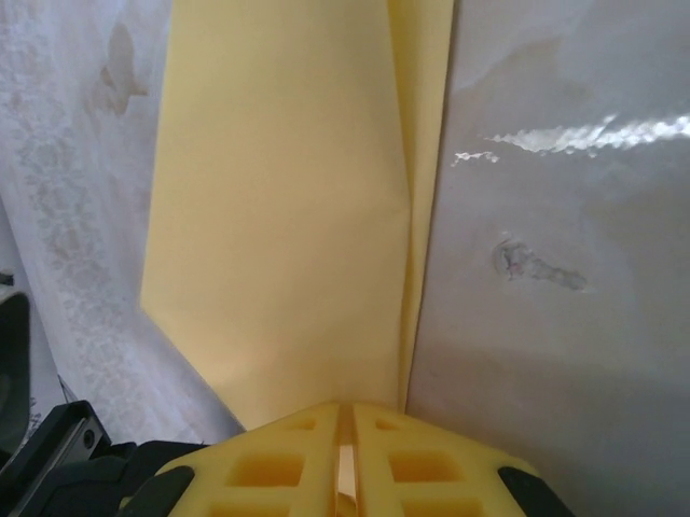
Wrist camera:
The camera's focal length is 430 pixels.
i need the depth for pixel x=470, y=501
~0.057m
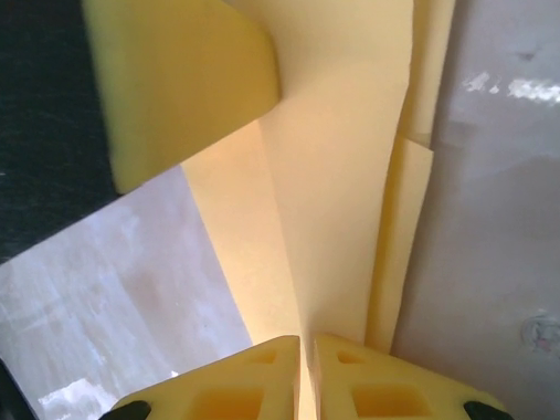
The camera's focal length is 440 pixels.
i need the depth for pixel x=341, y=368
~0.074m
